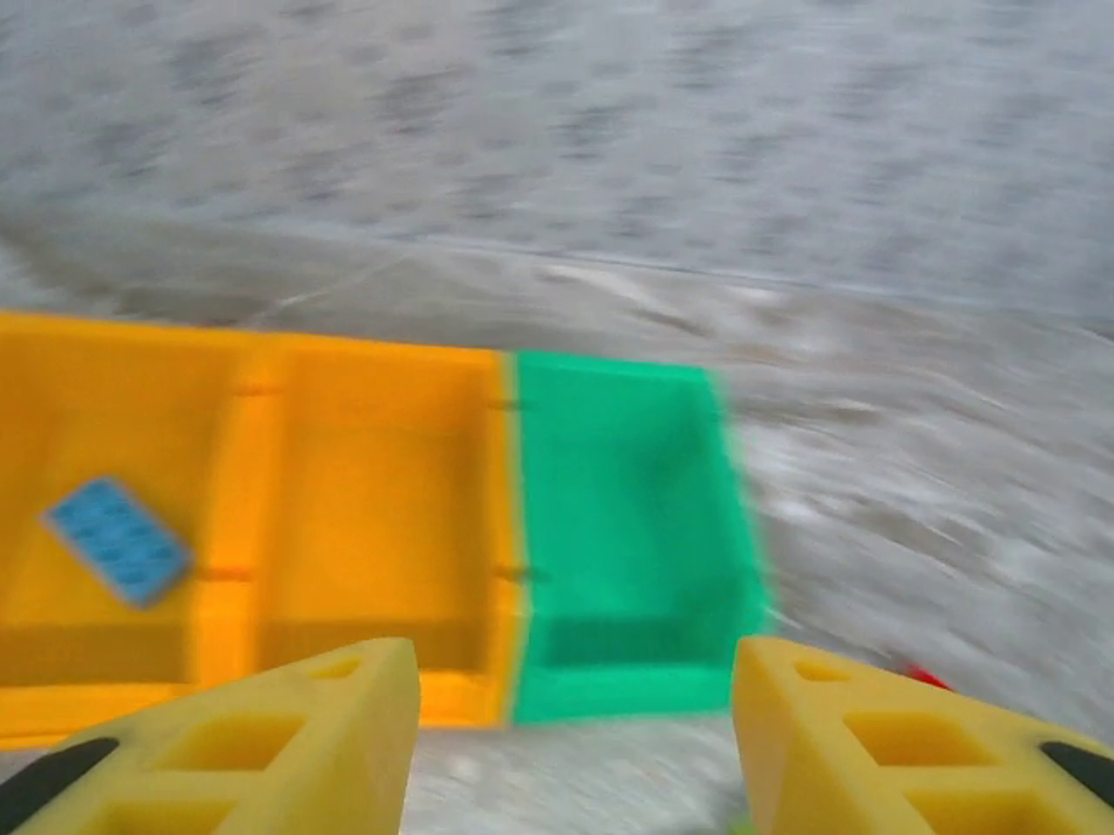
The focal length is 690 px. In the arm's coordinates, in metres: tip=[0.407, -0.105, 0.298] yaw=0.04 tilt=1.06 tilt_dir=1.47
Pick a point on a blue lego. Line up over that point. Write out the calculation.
Blue lego: at (117, 540)
Going straight down, the gripper lands at: (426, 819)
Offset right in the picture ≈ -0.162 m
Offset up in the picture ≈ 0.109 m
Picture right, in the arm's axes = (cos(yaw), sin(yaw)) = (cos(0.04), sin(0.04)) = (0.999, 0.040)
Picture up, in the arm's axes = (-sin(yaw), cos(yaw)) = (-0.040, 0.999)
Move = offset right × picture right + offset up × picture up = -0.162 × (0.999, 0.040) + 0.109 × (-0.040, 0.999) = (-0.166, 0.102) m
Goal = tip + move = (0.407, -0.105) + (-0.166, 0.102) = (0.241, -0.003) m
Length of the move = √((-0.166)² + 0.102²) = 0.195 m
Lined up already (within 0.02 m)? 0.195 ≥ 0.02, so no
